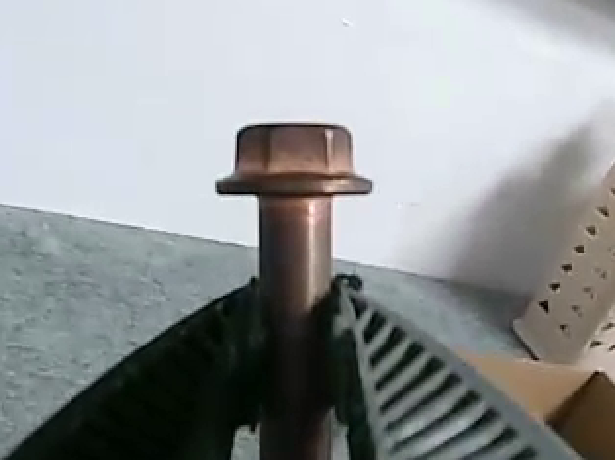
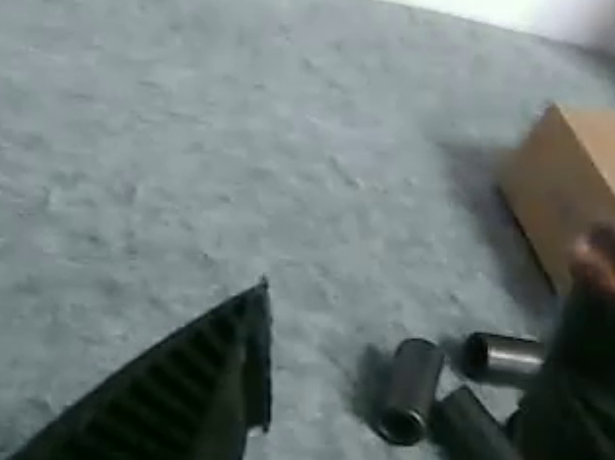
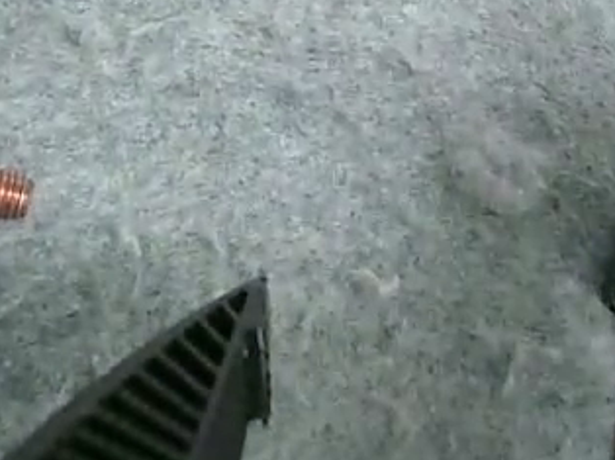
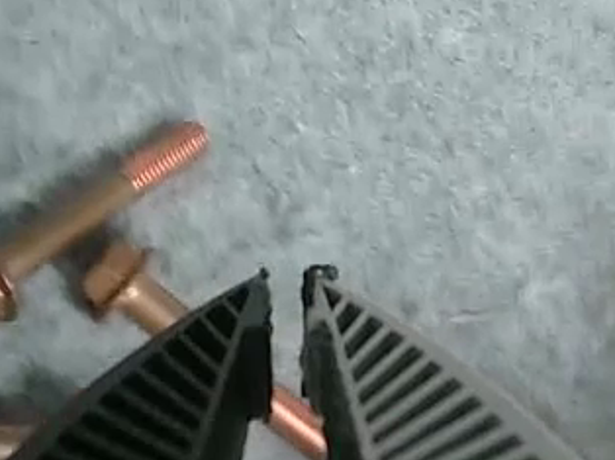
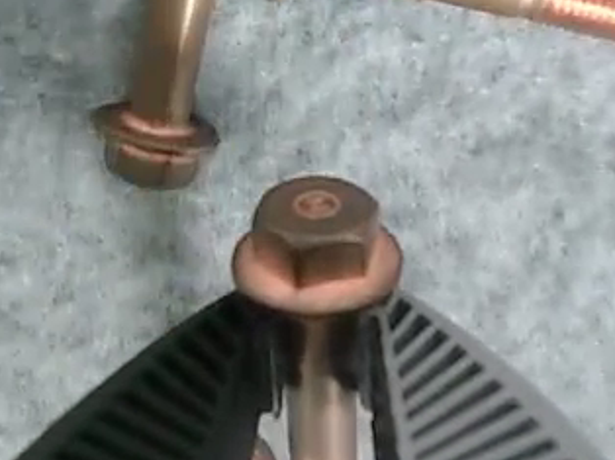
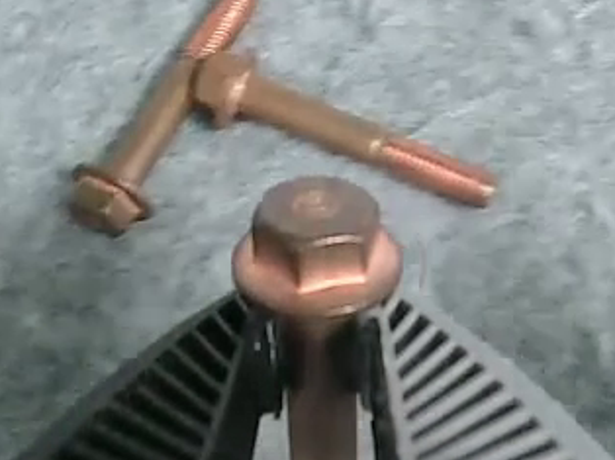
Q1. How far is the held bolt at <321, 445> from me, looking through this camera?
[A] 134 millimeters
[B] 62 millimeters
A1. [A] 134 millimeters

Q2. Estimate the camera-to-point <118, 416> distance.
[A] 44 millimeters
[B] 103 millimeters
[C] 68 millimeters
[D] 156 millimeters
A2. [B] 103 millimeters

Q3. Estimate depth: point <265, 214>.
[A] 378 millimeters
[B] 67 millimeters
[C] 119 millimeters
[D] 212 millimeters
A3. [C] 119 millimeters

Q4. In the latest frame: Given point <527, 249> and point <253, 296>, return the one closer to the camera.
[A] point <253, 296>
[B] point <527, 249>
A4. [A] point <253, 296>

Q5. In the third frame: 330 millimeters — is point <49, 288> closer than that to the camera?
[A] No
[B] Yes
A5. [B] Yes

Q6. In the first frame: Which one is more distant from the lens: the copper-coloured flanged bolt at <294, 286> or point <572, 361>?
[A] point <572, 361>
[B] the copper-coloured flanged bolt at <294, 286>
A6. [A] point <572, 361>

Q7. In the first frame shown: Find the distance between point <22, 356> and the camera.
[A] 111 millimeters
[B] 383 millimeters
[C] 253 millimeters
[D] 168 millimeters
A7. [B] 383 millimeters

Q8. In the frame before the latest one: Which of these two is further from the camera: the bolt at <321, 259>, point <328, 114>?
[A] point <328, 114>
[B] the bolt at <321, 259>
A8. [A] point <328, 114>

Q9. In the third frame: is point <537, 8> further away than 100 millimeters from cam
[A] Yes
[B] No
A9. [A] Yes

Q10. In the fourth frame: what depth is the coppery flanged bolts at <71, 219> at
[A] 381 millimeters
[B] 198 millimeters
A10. [B] 198 millimeters

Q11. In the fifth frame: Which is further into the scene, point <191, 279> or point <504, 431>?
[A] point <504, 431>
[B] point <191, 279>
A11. [B] point <191, 279>

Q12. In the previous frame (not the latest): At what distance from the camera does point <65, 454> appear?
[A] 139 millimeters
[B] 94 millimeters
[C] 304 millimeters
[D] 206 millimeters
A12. [B] 94 millimeters

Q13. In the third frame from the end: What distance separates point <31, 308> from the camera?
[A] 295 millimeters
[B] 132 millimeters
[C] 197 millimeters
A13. [C] 197 millimeters

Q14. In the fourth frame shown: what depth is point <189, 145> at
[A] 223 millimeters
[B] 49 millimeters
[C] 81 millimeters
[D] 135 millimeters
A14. [A] 223 millimeters

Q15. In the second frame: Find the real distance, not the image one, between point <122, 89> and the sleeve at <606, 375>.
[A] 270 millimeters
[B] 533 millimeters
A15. [A] 270 millimeters

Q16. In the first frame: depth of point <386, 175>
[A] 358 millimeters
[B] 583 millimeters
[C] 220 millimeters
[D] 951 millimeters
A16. [B] 583 millimeters

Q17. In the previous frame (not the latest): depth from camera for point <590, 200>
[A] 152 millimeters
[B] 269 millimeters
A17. [A] 152 millimeters

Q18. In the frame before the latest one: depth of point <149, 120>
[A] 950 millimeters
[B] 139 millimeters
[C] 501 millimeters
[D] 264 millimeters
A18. [B] 139 millimeters

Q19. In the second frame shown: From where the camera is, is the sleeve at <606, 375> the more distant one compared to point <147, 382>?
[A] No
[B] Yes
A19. [B] Yes

